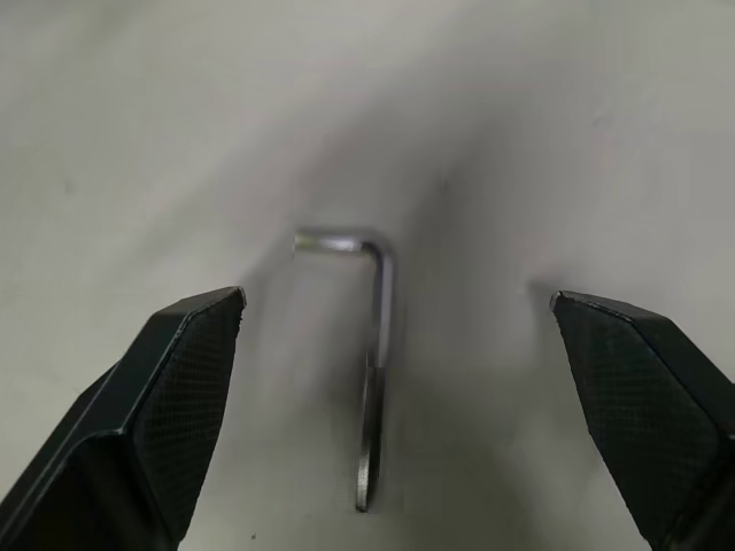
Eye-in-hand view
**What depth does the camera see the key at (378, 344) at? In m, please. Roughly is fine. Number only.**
0.11

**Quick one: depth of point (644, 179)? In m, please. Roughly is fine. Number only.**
0.12

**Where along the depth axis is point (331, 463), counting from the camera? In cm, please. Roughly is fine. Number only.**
10

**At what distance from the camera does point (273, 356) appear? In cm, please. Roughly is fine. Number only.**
12

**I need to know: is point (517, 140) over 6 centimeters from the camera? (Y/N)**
Y

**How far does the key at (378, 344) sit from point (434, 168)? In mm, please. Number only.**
53

